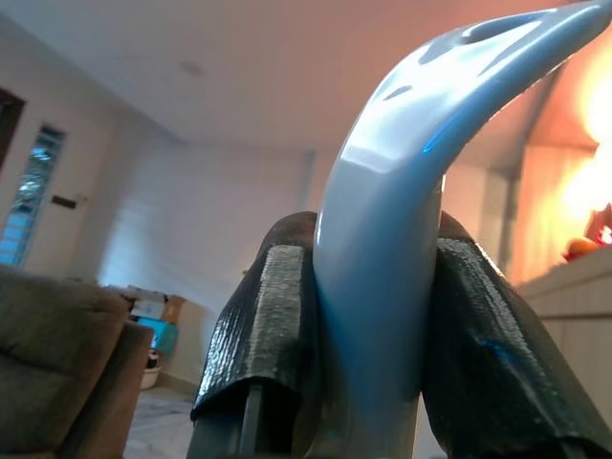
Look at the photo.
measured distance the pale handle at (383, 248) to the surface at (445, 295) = 1.3 cm.
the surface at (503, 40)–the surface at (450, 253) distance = 3.6 cm.
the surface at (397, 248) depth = 6.0 cm.
